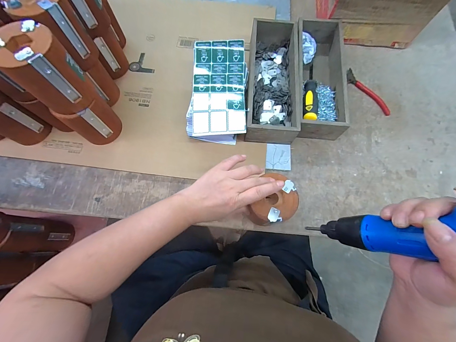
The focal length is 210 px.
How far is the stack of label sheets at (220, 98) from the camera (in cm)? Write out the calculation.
Edges: (218, 40), (215, 143)
Physical size: about 21.9 cm
Size in the image = sqrt((218 - 215)^2 + (143 - 40)^2) = 103 px
Distance = focal length * physical size / size in the image = 210 * 21.9 / 103 = 44.7 cm
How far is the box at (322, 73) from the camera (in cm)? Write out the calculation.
Edges: (324, 19), (323, 139)
Physical size: about 27.3 cm
Size in the image = sqrt((324 - 323)^2 + (139 - 19)^2) = 120 px
Distance = focal length * physical size / size in the image = 210 * 27.3 / 120 = 47.8 cm
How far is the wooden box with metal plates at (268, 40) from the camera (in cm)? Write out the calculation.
Edges: (278, 20), (271, 143)
Physical size: about 27.5 cm
Size in the image = sqrt((278 - 271)^2 + (143 - 20)^2) = 123 px
Distance = focal length * physical size / size in the image = 210 * 27.5 / 123 = 47.0 cm
